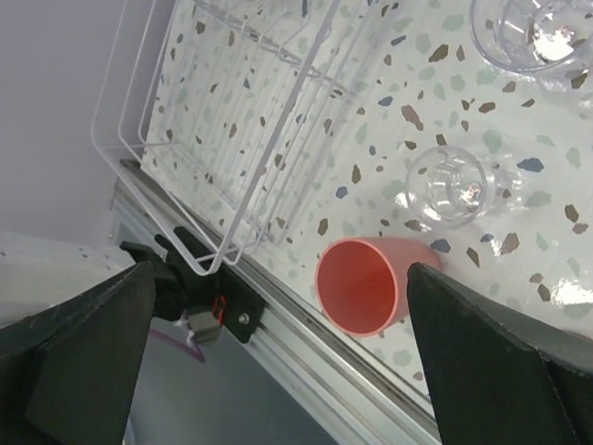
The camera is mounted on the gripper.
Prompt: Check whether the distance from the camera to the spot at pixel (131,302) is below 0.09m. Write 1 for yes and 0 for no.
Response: 0

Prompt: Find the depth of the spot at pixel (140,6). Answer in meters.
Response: Approximately 0.676m.

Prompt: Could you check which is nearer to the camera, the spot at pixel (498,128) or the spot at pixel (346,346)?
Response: the spot at pixel (498,128)

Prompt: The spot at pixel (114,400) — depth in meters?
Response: The depth is 0.112m.

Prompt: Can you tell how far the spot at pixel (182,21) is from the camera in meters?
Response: 0.663m, roughly.

